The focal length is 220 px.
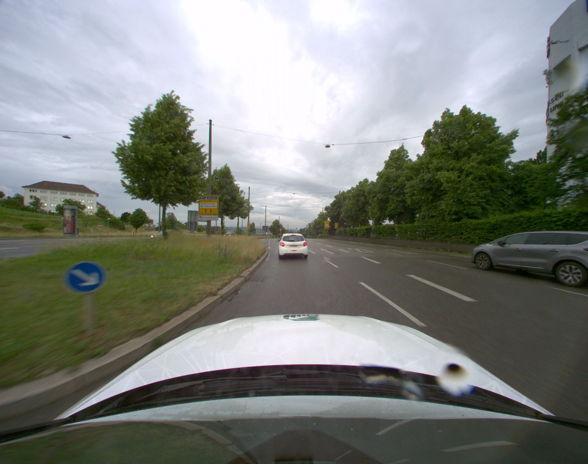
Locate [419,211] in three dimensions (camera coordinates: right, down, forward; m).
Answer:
(13.11, -2.08, 23.69)

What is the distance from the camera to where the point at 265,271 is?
8.77 m

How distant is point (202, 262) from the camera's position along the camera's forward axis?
9041mm

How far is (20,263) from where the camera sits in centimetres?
771

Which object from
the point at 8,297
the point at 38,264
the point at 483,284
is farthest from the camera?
the point at 38,264

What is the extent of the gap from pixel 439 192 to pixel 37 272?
24958 mm

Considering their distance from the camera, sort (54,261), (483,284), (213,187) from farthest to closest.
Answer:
(213,187) > (54,261) > (483,284)

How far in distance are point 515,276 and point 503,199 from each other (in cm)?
1387

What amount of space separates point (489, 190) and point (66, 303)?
84.7 feet

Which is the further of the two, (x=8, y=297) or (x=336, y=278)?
(x=336, y=278)

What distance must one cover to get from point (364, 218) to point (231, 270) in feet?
111

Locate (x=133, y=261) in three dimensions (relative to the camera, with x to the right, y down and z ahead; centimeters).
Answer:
(-671, 123, 894)

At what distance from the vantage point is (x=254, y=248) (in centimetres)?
1372

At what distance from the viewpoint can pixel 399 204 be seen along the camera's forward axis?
26760 mm

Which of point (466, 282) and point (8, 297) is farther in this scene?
point (466, 282)

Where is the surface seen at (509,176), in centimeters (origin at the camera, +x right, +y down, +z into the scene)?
(1762, -448, 1835)

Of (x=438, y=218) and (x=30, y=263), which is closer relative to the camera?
(x=30, y=263)

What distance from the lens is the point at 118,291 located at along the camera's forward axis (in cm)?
494

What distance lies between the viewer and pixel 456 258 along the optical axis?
1424cm

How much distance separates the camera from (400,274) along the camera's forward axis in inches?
313

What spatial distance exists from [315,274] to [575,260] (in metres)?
7.55

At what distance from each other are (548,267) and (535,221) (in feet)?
27.1

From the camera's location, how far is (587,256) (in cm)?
608
